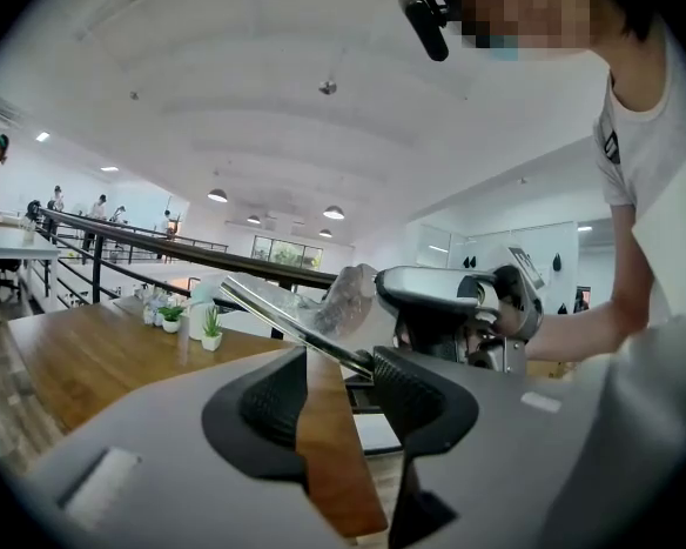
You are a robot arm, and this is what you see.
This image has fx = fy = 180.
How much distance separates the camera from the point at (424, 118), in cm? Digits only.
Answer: 209
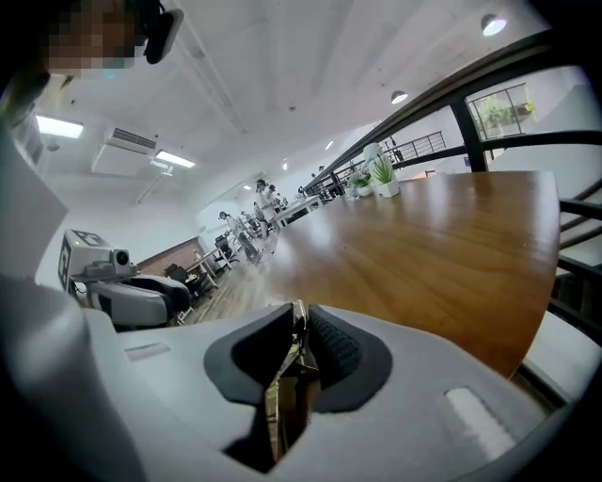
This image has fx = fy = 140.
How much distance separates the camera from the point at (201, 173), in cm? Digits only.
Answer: 354
